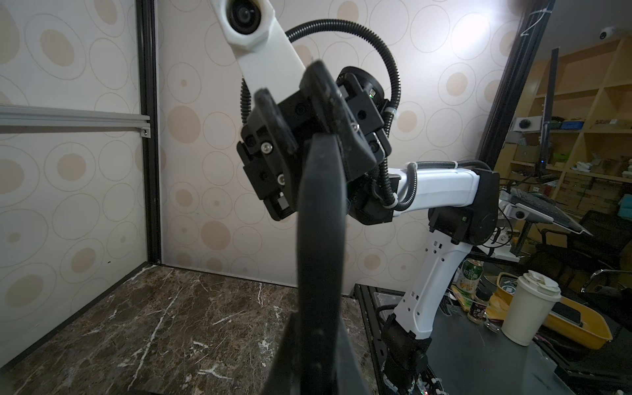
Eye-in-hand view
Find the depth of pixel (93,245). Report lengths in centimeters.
57.5 cm

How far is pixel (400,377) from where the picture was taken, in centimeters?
45.3 cm

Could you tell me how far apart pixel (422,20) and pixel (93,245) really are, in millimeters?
1031 mm

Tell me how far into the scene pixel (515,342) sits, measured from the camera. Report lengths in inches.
26.1 in

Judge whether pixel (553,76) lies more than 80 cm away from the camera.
no

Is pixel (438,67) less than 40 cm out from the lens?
no

